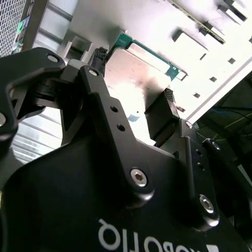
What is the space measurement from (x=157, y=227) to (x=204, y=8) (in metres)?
0.31

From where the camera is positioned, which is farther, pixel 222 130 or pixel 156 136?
pixel 222 130

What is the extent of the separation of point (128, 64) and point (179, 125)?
0.05m

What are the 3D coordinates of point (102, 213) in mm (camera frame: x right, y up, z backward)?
(-7, -26, -62)

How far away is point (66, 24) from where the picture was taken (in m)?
0.30

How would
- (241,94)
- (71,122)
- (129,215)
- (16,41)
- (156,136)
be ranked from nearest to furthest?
(129,215) → (71,122) → (156,136) → (16,41) → (241,94)

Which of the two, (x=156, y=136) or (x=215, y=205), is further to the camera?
(x=156, y=136)

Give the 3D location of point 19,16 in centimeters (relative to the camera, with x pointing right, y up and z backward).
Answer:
(-12.6, 13.0, -23.8)

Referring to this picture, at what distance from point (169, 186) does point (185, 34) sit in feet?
0.92

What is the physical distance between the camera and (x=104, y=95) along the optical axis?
9.6cm

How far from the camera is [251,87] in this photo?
121.9cm

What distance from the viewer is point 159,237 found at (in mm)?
66

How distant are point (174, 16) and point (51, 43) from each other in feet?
0.62

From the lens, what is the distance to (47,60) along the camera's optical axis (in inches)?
3.97

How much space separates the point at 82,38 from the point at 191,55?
170mm

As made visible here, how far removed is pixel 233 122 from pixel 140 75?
4.731ft

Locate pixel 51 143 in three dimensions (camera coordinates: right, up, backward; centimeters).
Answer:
(-16.9, -4.0, -46.2)

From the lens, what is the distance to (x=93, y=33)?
1.005ft

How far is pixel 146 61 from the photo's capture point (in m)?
0.14

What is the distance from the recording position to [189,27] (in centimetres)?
30.9

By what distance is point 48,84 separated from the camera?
0.10m

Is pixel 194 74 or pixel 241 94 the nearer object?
pixel 194 74

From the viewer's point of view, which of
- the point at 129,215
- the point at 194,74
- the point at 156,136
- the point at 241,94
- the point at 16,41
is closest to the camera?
the point at 129,215
